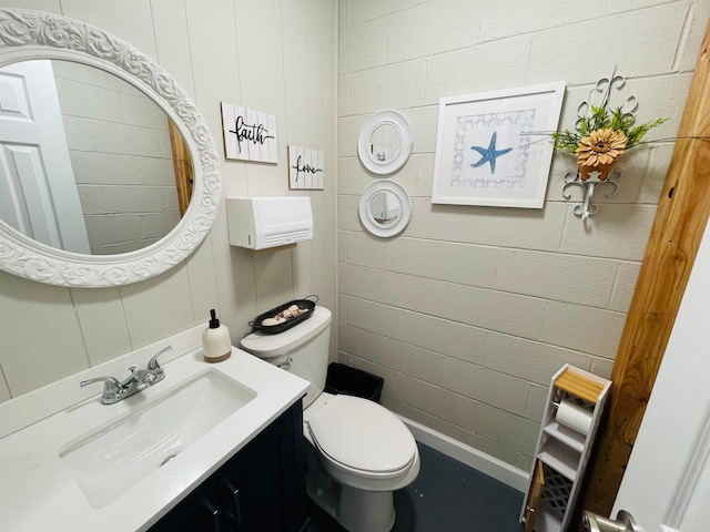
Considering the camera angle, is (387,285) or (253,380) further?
(387,285)

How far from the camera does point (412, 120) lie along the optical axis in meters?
1.34

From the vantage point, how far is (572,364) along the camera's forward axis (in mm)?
1216

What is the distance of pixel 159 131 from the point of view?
928 mm

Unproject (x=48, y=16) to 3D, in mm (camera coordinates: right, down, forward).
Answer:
(-718, -586, 687)

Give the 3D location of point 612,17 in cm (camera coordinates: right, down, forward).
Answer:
(83, -80, 94)

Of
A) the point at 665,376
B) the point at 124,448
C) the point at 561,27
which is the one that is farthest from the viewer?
the point at 561,27

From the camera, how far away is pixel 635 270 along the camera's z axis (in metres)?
1.04

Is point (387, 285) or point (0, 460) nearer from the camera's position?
point (0, 460)

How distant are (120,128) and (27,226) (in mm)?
359

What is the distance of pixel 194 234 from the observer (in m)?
1.02

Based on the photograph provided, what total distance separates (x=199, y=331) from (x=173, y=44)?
961mm

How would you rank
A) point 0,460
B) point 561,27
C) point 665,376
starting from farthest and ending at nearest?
point 561,27, point 0,460, point 665,376

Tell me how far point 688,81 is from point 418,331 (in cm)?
131

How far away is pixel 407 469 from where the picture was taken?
1078 millimetres

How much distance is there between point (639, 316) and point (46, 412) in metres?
1.79

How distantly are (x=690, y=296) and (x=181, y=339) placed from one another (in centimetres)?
129

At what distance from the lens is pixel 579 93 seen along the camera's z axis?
1021mm

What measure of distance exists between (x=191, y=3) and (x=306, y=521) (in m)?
1.90

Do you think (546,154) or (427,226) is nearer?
(546,154)

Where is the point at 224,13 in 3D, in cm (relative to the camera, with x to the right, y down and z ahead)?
(-45, -87, 102)

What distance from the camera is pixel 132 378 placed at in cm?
87

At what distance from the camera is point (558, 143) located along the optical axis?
3.46 ft
